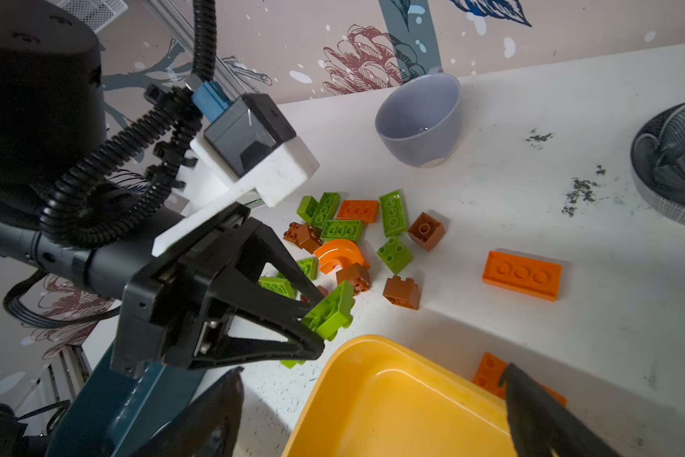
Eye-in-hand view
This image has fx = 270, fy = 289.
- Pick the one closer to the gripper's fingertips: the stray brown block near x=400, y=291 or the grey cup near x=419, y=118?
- the stray brown block
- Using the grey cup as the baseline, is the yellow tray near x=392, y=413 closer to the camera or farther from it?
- closer
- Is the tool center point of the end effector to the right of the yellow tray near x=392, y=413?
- no
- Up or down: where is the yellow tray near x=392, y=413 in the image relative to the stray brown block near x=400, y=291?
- down
